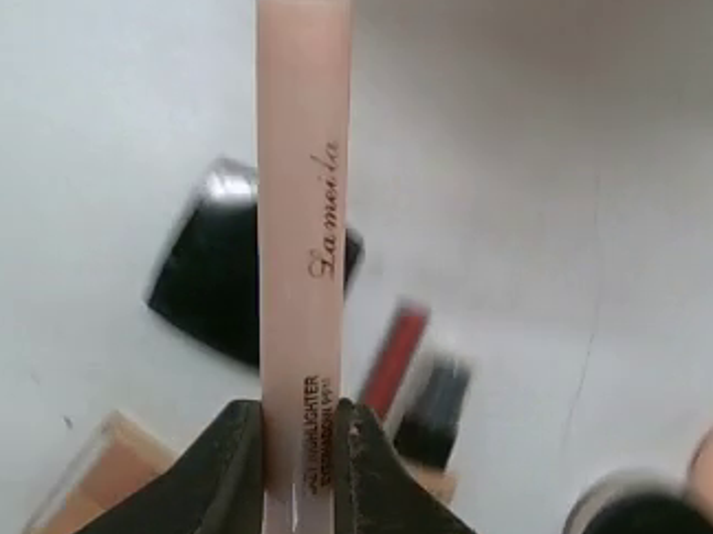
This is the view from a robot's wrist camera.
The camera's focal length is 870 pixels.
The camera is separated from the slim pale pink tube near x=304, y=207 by 12.2 cm.
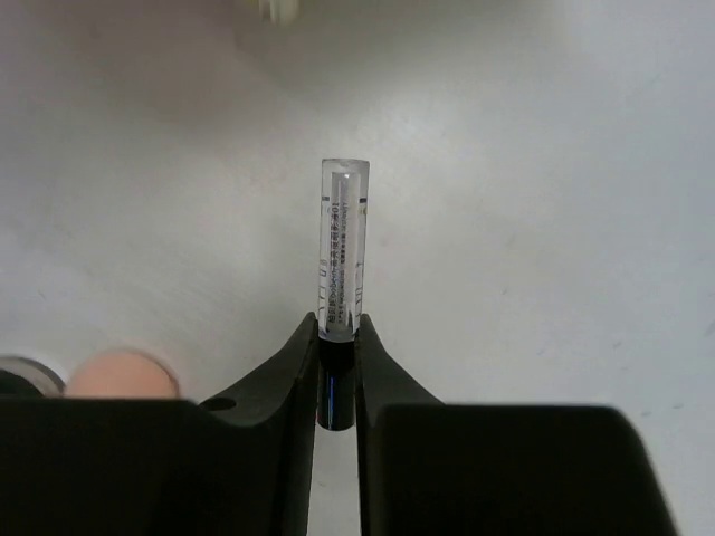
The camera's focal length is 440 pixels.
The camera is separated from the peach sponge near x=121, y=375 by 23.3 cm.
